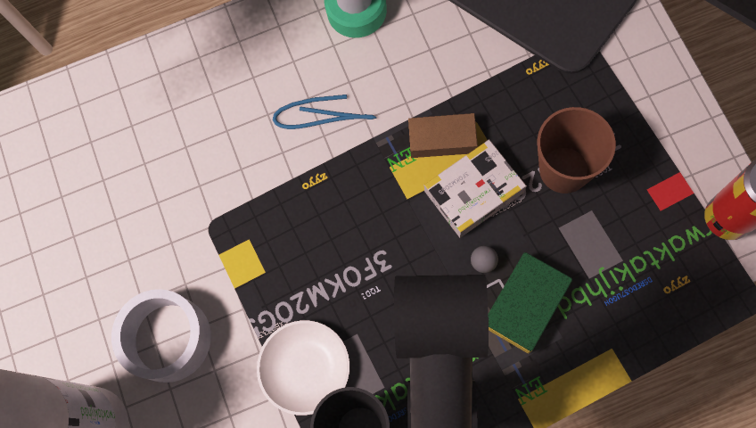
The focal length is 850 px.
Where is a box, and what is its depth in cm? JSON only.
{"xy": [474, 188], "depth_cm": 93.6}
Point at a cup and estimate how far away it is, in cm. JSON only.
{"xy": [573, 148], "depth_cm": 96.1}
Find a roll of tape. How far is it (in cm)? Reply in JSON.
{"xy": [132, 325], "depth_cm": 93.0}
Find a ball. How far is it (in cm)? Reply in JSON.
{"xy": [484, 259], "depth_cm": 91.1}
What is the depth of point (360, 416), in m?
0.90
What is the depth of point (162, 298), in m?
0.91
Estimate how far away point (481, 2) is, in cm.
101.6
